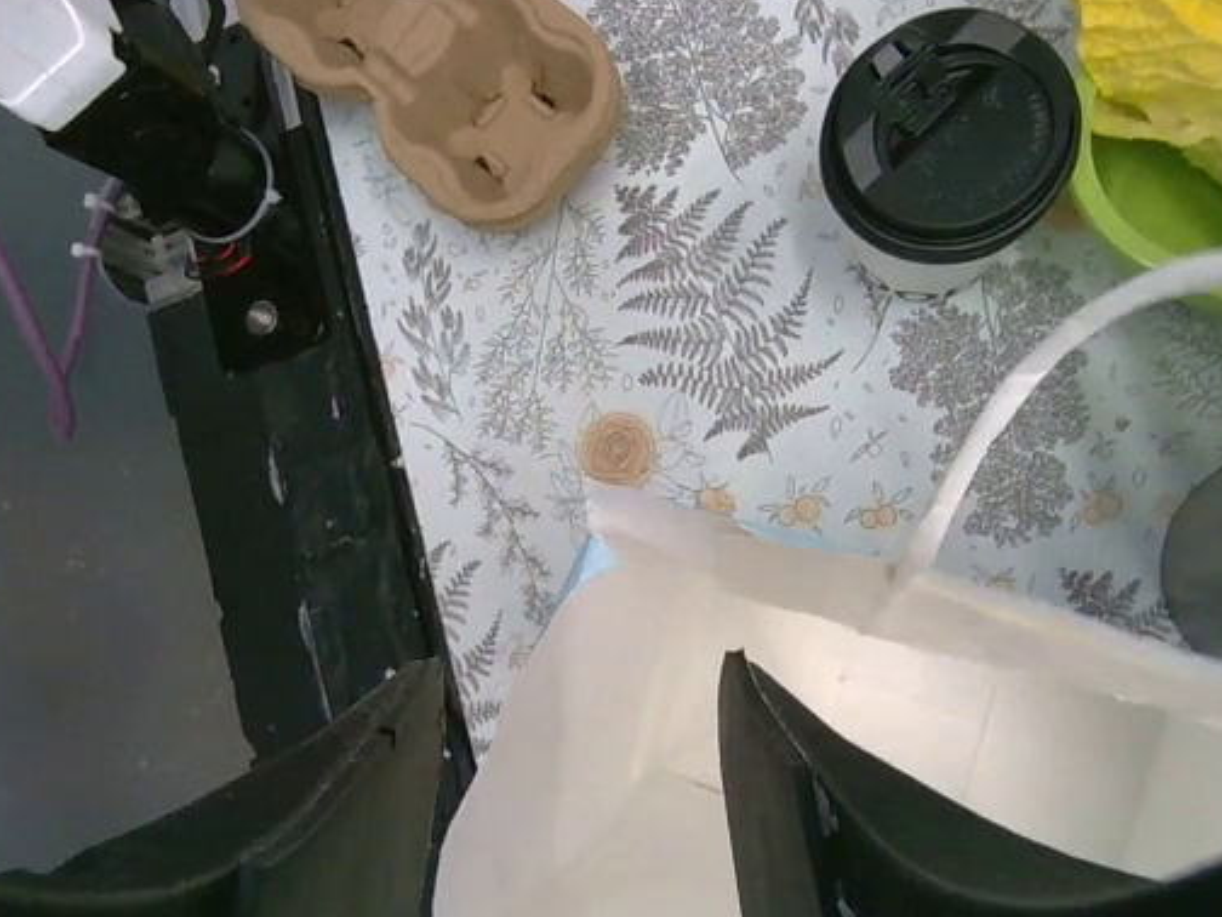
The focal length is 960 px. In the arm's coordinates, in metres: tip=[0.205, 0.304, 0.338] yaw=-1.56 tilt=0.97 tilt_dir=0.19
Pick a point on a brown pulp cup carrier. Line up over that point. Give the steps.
Brown pulp cup carrier: pixel (495, 88)
Going straight down, the gripper lands at: (763, 649)
Offset right in the image: about -0.127 m
Offset up in the image: about 0.285 m
Image right, in the arm's axes = (cos(yaw), sin(yaw)) = (cos(-1.56), sin(-1.56)) = (0.011, -1.000)
Image up, in the arm's axes = (-sin(yaw), cos(yaw)) = (1.000, 0.011)
Move = offset right * image right + offset up * image up = -0.127 * (0.011, -1.000) + 0.285 * (1.000, 0.011) = (0.284, 0.130) m
Target = tip + move = (0.205, 0.304) + (0.284, 0.130) = (0.489, 0.434) m
Length of the move = sqrt(0.284^2 + 0.130^2) = 0.312 m
Lined up before the move (within 0.02 m)? 0.312 >= 0.02, so no
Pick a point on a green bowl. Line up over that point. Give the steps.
Green bowl: pixel (1152, 207)
Going straight down, the gripper lands at: (763, 649)
Offset right in the image: about 0.176 m
Offset up in the image: about 0.196 m
Image right, in the arm's axes = (cos(yaw), sin(yaw)) = (cos(-1.56), sin(-1.56)) = (0.011, -1.000)
Image up, in the arm's axes = (-sin(yaw), cos(yaw)) = (1.000, 0.011)
Move = offset right * image right + offset up * image up = 0.176 * (0.011, -1.000) + 0.196 * (1.000, 0.011) = (0.198, -0.174) m
Target = tip + move = (0.205, 0.304) + (0.198, -0.174) = (0.403, 0.130) m
Length of the move = sqrt(0.198^2 + (-0.174)^2) = 0.264 m
Lined up before the move (within 0.02 m)? 0.264 >= 0.02, so no
